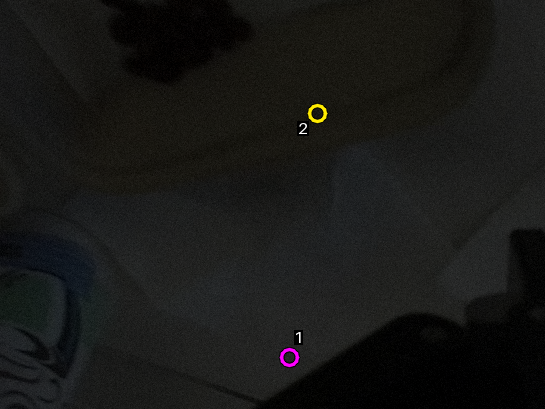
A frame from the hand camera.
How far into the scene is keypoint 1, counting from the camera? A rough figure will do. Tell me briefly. Looking through the camera, keypoint 1 is about 347mm away.
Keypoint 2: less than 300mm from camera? Yes
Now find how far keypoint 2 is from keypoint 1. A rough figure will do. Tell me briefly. In the real scene, keypoint 1 and keypoint 2 are separated by 157mm, point to point.
